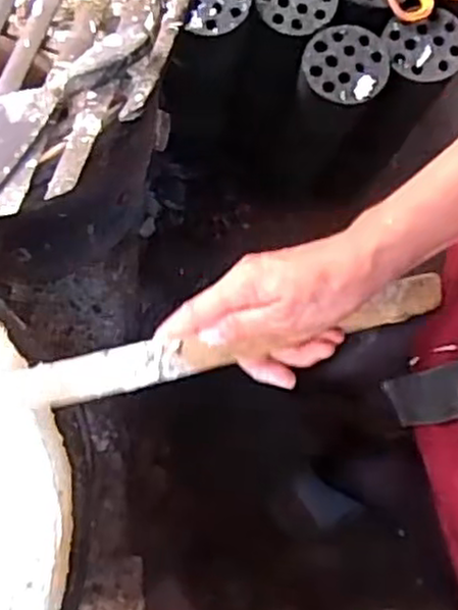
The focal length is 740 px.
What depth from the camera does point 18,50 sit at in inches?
23.02

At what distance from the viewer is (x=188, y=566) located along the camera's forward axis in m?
1.296

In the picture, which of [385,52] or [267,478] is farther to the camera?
[267,478]

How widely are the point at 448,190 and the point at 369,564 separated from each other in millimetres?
1044

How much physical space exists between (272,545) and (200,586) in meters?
0.140

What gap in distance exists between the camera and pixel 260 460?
4.428 feet

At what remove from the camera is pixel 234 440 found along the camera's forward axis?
53.28 inches

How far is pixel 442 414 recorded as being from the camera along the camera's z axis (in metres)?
0.465

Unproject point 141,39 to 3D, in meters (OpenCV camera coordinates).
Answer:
(-0.068, -0.208, 0.558)

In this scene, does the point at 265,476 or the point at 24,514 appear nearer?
the point at 24,514

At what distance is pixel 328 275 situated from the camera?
477 mm

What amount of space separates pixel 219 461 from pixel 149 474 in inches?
4.97

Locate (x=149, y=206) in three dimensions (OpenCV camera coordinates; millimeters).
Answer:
(-148, -184, 1360)

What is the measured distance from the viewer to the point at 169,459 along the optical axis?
1338mm

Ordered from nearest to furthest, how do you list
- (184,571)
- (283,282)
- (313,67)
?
1. (283,282)
2. (313,67)
3. (184,571)

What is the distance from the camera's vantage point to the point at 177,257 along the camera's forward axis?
1.308m

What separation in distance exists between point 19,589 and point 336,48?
0.684m

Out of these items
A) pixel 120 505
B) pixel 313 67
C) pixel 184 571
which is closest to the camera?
pixel 313 67

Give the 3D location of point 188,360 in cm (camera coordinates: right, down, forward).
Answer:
(-2.9, 3.7, 51.3)

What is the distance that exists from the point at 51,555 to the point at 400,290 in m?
0.298

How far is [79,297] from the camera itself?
1055 millimetres

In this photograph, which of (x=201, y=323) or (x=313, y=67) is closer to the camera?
(x=201, y=323)

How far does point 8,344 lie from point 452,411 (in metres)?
0.292
